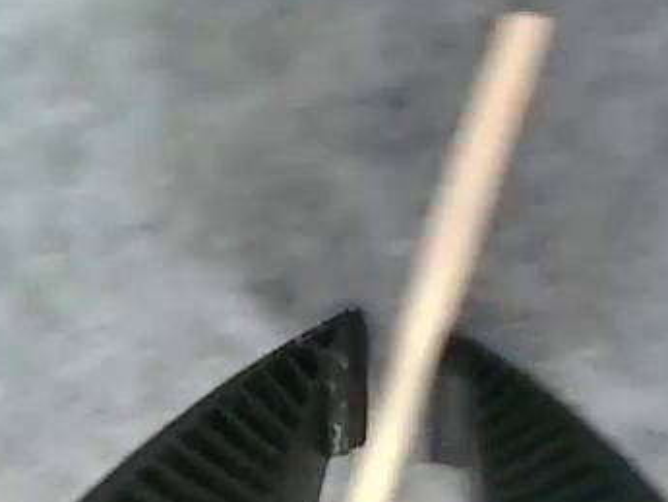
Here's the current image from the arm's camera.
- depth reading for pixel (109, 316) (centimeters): 12
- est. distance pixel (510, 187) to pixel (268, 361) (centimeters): 4
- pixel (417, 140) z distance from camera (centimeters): 11
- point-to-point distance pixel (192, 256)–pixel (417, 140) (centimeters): 3
